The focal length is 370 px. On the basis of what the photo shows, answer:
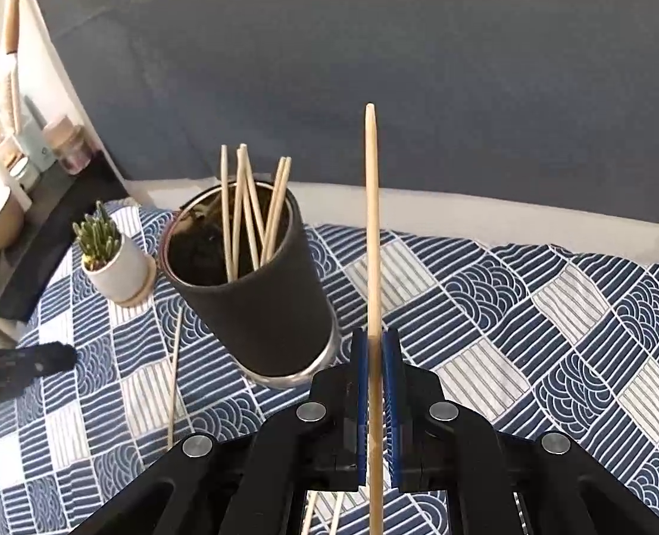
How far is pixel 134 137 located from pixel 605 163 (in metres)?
0.666

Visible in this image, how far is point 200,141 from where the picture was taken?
478 millimetres

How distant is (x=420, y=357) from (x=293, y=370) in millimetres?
121

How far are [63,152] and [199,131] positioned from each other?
294 millimetres

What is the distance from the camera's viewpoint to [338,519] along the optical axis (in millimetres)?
257

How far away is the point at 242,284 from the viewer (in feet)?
0.715

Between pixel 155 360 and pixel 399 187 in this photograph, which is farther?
pixel 399 187

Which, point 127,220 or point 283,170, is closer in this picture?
point 283,170

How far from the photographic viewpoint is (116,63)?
1.287 feet

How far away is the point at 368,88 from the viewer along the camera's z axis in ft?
1.139

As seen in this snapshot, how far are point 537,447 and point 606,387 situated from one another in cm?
31.5

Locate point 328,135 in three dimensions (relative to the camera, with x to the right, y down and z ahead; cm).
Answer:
(-0.3, -15.6, 41.6)

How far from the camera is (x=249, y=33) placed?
0.323 m

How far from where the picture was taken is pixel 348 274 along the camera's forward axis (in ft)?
1.332

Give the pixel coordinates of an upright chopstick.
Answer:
(371, 270)

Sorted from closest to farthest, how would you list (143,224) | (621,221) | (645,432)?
(645,432) → (621,221) → (143,224)

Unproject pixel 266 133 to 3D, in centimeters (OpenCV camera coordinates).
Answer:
(-8.1, -16.7, 43.8)

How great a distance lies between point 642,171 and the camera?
0.301 meters
